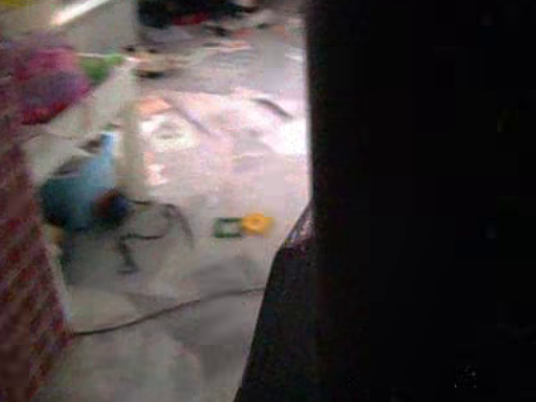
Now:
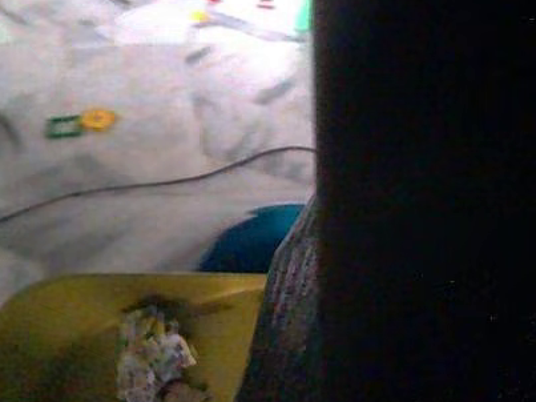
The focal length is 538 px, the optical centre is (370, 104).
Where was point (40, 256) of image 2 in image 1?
[200, 348]
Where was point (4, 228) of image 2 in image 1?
[174, 317]
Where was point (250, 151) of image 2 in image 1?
hidden
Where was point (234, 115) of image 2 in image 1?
hidden
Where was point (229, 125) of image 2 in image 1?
hidden
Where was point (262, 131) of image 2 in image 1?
hidden
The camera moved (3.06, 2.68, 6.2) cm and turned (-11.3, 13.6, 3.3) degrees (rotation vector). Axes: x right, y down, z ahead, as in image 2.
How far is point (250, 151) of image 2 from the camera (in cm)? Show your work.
Match in image 1: hidden, so can't triangulate
Estimated depth ≈ 118.5 cm
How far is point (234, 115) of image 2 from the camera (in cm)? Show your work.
Match in image 1: hidden, so can't triangulate
Estimated depth ≈ 127.6 cm
